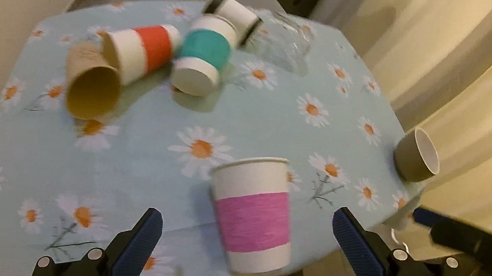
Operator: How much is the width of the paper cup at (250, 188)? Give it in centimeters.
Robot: My estimate is 5.9 cm.
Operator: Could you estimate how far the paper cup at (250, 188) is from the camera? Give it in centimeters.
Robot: Estimated at 15.8 cm.
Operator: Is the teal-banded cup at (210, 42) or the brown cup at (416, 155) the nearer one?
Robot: The teal-banded cup, I think.
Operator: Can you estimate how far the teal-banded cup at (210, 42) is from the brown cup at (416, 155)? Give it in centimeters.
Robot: Estimated: 36.5 cm.
